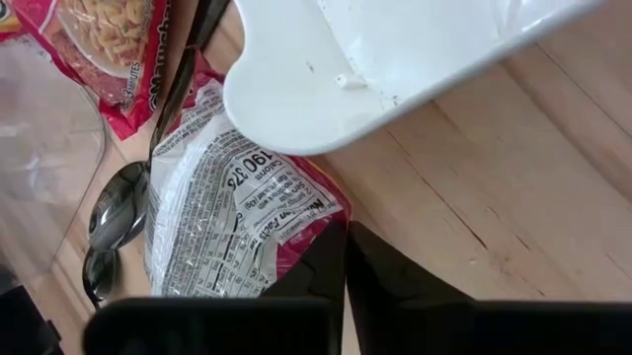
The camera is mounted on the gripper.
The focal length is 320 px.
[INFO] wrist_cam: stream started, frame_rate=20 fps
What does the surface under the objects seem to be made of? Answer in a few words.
Wood
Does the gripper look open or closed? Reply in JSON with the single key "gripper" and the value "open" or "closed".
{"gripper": "closed"}
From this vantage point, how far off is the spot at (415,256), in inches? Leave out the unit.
5.7
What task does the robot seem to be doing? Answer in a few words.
Picking up a food packet
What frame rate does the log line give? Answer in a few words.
20 fps
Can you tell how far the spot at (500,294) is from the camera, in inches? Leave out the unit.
5.2
